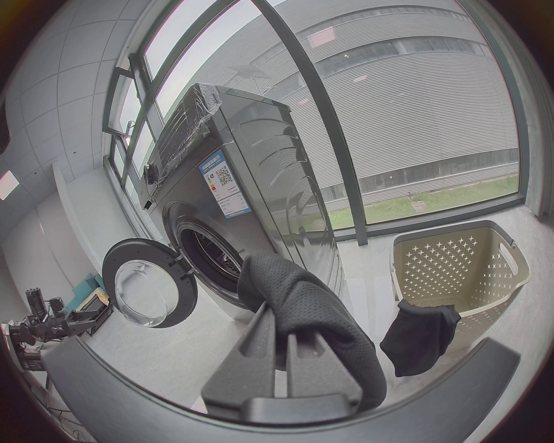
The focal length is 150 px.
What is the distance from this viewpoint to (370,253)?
0.791 meters

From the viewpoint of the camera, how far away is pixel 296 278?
8.6 centimetres

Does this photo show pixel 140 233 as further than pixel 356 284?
Yes

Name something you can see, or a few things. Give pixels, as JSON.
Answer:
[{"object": "basket", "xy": [508, 271]}]

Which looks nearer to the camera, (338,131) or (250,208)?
(250,208)

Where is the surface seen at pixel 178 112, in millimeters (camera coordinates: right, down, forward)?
(-173, -190, 196)

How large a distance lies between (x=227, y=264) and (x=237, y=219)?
0.452m

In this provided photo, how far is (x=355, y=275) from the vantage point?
2.355 feet

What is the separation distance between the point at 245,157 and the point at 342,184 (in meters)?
0.789

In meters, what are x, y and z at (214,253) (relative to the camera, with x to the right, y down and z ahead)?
(-0.282, 0.147, 0.633)

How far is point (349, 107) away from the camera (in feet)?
2.138

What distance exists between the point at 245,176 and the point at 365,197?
89.9 centimetres

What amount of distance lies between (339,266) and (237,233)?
541 mm

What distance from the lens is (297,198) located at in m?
0.372

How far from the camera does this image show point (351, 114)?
2.202ft

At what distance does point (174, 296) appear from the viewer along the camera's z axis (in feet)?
1.695

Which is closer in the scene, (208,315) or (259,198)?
(259,198)

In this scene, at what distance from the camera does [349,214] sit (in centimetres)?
96.8
